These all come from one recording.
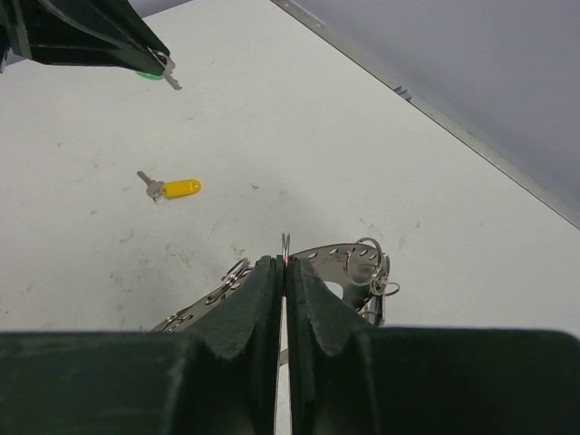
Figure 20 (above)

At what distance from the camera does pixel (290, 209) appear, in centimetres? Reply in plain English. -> 48.5 cm from the camera.
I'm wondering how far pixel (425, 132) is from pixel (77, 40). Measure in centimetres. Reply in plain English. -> Just about 46.5 cm.
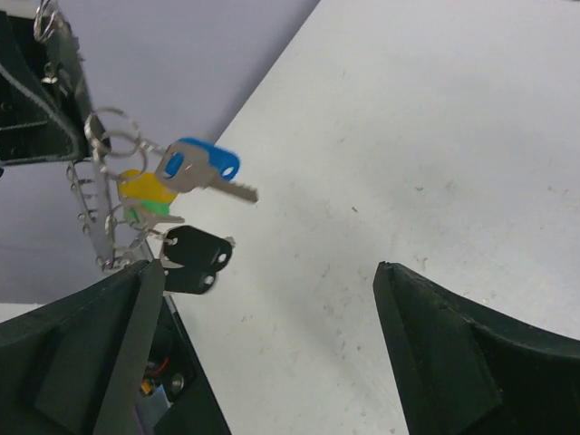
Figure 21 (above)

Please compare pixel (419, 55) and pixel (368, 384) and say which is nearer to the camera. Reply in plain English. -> I'd say pixel (368, 384).
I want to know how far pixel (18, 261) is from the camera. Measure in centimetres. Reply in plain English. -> Roughly 76.7 cm from the viewpoint.
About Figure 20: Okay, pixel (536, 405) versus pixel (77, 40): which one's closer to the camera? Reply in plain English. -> Pretty sure it's pixel (536, 405).
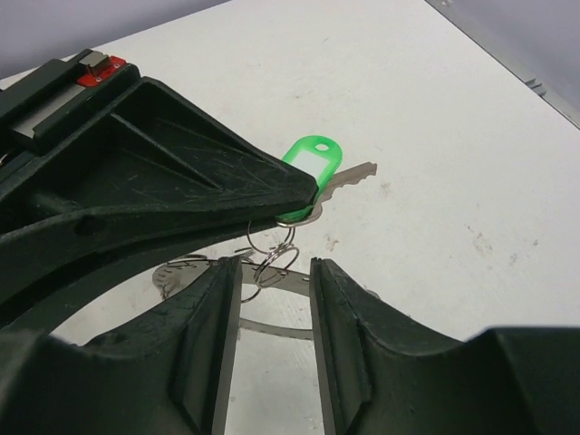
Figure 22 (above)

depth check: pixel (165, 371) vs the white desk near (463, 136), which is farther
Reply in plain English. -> The white desk near (463, 136) lies farther out.
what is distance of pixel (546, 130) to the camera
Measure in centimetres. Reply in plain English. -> 49.9 cm from the camera.
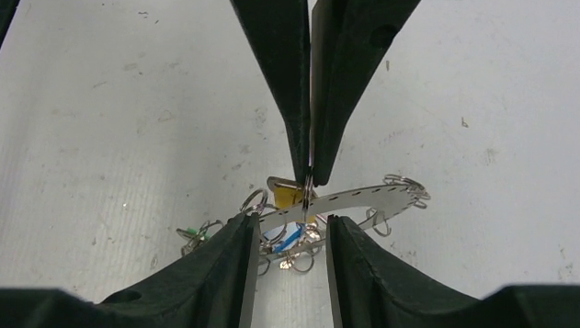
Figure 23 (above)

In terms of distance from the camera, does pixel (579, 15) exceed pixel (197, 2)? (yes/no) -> yes
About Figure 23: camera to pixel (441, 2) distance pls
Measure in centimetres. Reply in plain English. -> It's about 43.9 cm away.
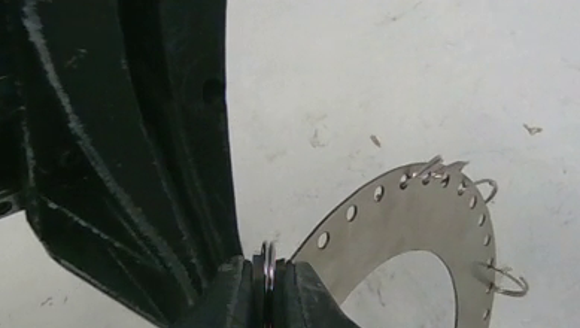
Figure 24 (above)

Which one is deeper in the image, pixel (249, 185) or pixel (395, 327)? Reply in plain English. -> My answer is pixel (249, 185).
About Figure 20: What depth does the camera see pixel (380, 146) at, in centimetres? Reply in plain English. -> 54.8 cm.
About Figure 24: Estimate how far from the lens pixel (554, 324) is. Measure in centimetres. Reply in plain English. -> 28.3 cm, roughly.
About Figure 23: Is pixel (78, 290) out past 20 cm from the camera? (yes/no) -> yes
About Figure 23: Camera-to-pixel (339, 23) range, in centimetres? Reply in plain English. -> Around 10.8 cm.
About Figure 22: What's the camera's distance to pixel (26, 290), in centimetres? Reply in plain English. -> The depth is 12.8 cm.
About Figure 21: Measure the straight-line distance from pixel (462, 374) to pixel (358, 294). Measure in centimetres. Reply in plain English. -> 43.2 cm or so.
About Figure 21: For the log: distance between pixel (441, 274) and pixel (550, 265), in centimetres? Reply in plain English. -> I'd say 10.4 cm.
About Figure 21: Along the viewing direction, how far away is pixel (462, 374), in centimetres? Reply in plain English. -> 8.2 cm or so.
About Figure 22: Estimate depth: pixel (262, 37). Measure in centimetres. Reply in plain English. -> Its depth is about 63.9 cm.
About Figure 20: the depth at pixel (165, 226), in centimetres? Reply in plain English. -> I'd say 46.8 cm.
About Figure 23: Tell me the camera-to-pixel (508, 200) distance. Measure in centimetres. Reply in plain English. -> It's about 34.9 cm away.
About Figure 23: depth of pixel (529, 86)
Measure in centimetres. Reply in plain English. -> 40.7 cm, roughly.
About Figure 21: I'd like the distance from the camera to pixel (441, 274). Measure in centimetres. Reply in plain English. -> Pixel (441, 274) sits about 45.1 cm away.
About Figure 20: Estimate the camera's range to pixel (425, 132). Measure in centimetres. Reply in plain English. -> 56.5 cm from the camera.
